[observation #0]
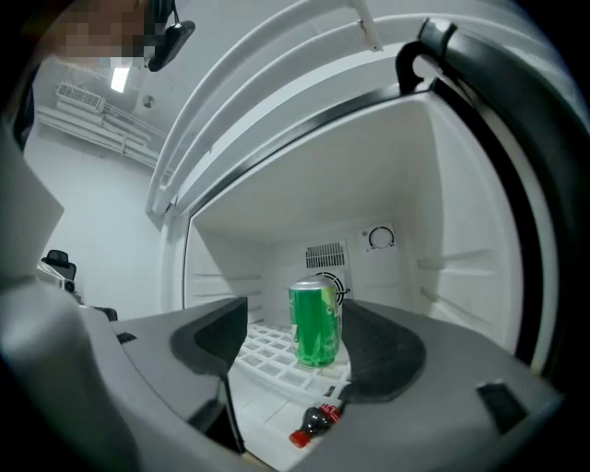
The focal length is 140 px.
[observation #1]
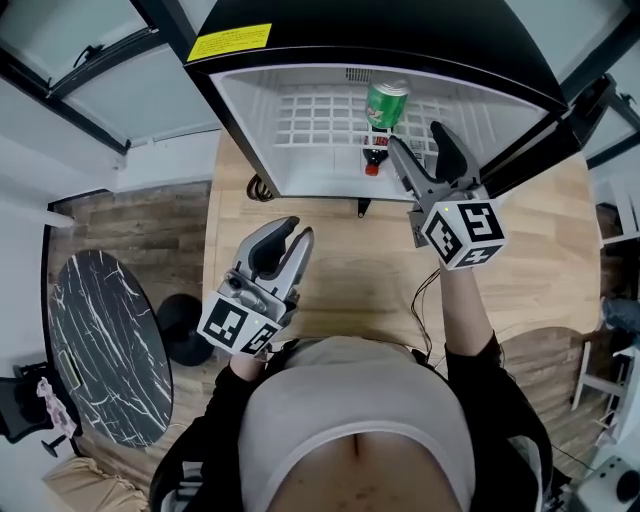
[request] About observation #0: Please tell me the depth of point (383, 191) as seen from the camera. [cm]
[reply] about 15.9 centimetres
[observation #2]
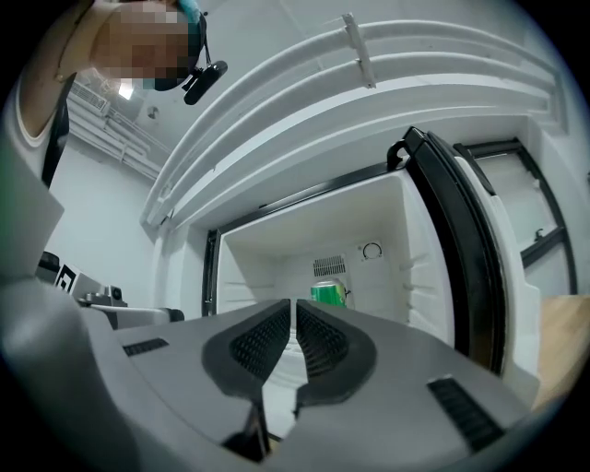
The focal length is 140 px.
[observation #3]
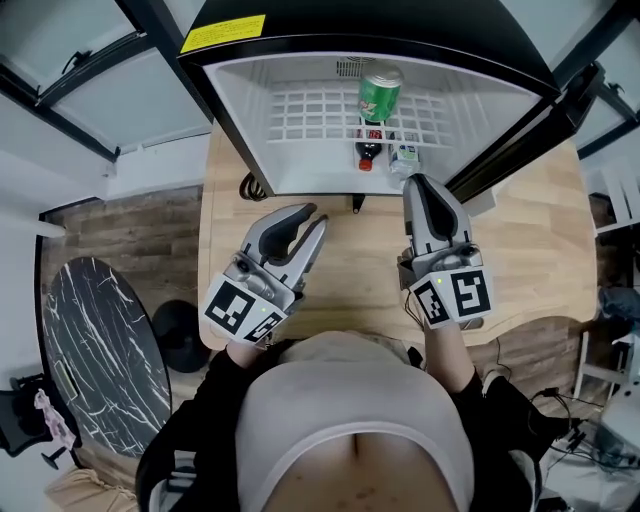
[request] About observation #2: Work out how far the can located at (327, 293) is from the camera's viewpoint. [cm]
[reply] about 23.3 centimetres
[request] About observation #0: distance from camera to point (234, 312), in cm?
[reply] about 7.1 centimetres
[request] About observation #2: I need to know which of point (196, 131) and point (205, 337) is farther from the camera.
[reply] point (196, 131)
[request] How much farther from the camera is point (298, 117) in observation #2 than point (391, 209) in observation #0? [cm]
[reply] 54.3 centimetres
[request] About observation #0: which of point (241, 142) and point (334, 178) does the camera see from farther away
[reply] point (241, 142)
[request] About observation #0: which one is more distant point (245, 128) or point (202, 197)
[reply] point (245, 128)
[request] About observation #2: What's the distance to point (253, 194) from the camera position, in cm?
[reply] about 107.7 centimetres
